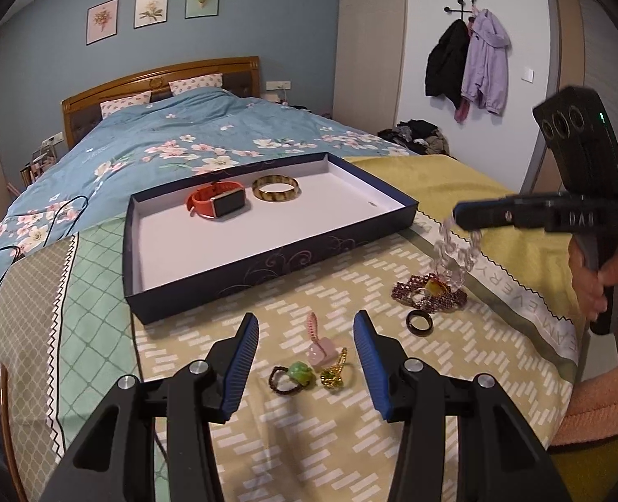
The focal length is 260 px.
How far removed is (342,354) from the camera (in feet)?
0.505

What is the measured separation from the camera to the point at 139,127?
1.006 metres

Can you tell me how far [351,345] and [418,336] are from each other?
5.3 cm

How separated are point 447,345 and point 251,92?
7.796 feet

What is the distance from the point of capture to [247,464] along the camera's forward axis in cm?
9.6

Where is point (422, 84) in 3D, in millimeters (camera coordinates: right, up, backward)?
(873, 1272, -1499)

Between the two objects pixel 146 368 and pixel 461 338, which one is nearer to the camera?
pixel 146 368

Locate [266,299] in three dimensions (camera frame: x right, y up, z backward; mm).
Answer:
(-32, -37, -193)

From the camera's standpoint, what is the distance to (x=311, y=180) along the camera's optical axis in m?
0.365

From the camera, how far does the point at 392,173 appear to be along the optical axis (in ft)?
1.353

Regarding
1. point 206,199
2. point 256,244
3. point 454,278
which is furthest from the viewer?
point 206,199

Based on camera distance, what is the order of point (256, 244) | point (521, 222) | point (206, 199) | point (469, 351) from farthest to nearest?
point (206, 199)
point (256, 244)
point (469, 351)
point (521, 222)

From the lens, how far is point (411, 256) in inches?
9.56

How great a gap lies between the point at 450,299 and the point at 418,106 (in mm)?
1991

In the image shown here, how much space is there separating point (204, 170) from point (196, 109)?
126.3cm

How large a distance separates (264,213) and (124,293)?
0.586 ft

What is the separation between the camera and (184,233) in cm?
24.9

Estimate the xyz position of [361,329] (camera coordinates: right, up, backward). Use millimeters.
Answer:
(23, -34, -106)

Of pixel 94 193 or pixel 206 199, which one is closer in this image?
pixel 206 199

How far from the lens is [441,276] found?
7.62 inches

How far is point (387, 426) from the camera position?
0.387 feet

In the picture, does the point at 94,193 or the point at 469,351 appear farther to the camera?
the point at 94,193

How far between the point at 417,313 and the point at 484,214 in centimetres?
9.2
